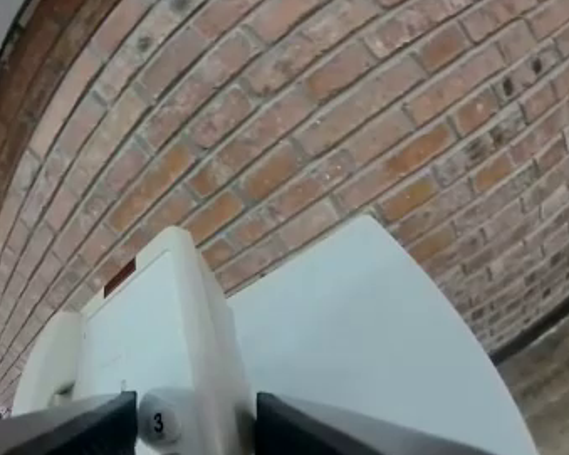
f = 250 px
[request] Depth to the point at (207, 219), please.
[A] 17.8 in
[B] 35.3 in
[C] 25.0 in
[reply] A
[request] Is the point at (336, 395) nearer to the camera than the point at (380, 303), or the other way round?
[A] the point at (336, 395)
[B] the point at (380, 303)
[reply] A
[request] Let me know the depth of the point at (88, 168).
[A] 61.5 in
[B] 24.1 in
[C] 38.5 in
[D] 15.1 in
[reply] D
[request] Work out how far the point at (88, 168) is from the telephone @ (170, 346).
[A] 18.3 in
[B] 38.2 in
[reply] A
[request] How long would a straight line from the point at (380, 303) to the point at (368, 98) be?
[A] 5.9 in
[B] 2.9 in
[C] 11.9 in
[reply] C
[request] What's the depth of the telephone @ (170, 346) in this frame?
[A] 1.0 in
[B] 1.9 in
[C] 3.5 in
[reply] C
